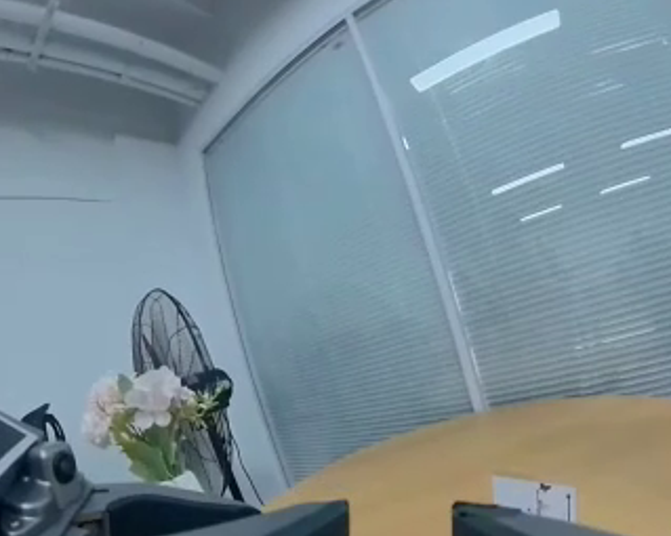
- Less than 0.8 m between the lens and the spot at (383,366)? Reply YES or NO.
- NO.
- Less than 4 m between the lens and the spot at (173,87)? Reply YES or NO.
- YES.
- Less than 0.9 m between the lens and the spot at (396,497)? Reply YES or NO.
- YES.
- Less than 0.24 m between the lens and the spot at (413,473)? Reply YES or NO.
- NO.
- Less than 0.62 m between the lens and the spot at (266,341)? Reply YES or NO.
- NO.
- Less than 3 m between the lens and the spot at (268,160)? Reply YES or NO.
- YES.
